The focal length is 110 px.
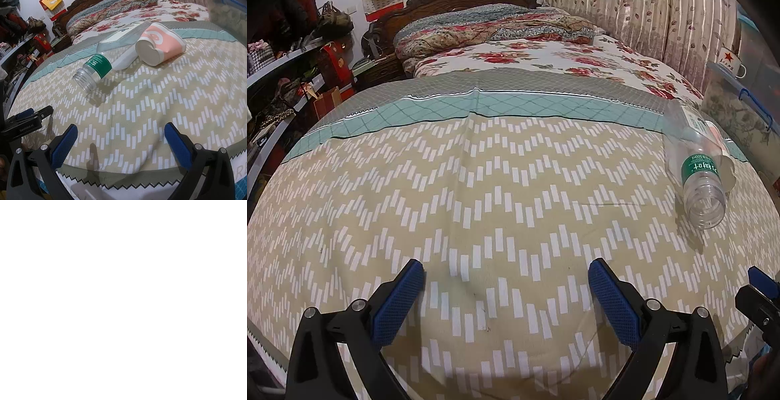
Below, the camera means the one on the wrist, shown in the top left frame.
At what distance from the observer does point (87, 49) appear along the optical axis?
328mm

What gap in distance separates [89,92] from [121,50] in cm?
9.3

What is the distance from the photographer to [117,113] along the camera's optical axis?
0.474 feet

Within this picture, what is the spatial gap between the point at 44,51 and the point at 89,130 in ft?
6.56

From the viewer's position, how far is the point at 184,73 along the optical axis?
0.15 meters

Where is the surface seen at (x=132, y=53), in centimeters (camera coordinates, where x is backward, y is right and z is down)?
(-17.9, 1.7, -8.4)

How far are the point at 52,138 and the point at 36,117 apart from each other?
0.165ft

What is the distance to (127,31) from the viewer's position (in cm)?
16.2

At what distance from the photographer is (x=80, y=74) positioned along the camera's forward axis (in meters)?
0.14

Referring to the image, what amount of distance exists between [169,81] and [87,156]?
0.16 metres

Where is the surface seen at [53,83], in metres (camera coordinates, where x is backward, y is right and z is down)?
(-0.254, -0.200, -0.045)

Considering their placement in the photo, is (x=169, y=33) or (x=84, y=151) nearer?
(x=84, y=151)

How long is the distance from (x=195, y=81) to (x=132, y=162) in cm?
14.5

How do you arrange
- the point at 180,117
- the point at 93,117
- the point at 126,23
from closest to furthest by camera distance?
1. the point at 180,117
2. the point at 93,117
3. the point at 126,23

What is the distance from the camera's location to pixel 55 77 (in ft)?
0.90

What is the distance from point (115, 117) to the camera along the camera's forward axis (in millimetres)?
143

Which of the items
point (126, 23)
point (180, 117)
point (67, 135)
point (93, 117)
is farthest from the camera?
point (126, 23)

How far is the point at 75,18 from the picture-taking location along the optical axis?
48.45 inches

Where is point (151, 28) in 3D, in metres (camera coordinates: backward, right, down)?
(-0.163, 0.055, -0.137)

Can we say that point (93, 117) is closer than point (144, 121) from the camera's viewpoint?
No

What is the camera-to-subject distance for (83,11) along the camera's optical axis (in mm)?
1257

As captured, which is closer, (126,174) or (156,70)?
(126,174)

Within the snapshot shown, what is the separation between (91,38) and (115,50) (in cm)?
36.1
